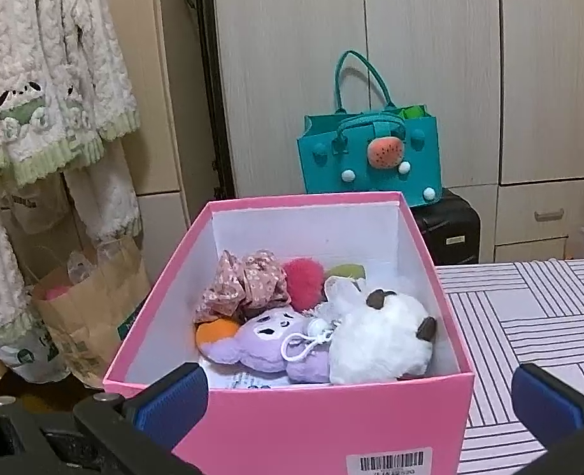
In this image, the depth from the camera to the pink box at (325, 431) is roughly 240 millimeters.
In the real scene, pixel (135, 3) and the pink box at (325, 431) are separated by 1210 millimeters, point to point.
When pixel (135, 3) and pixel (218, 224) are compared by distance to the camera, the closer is pixel (218, 224).
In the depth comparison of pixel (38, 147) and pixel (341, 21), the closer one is pixel (38, 147).
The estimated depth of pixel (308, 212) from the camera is 496 millimeters.
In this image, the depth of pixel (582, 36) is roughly 1048 millimeters.
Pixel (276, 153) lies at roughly 1172 millimeters from the camera.
